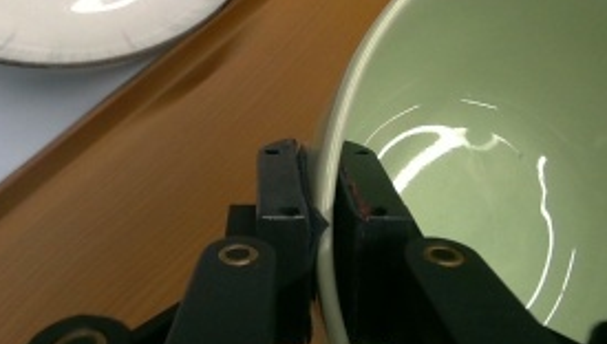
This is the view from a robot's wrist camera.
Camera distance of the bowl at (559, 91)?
Around 6.2 in.
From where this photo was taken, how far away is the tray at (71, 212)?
Somewhere near 7.4 in.
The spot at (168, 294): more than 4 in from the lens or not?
Yep.
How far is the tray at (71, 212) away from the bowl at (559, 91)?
Somewhere around 7.2 in.
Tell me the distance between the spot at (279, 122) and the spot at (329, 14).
I'd say 2.8 in.
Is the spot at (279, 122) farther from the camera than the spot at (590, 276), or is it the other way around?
The spot at (279, 122), it's more distant.
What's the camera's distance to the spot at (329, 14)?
About 10.1 in.
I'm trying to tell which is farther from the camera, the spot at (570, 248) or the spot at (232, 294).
My answer is the spot at (570, 248).
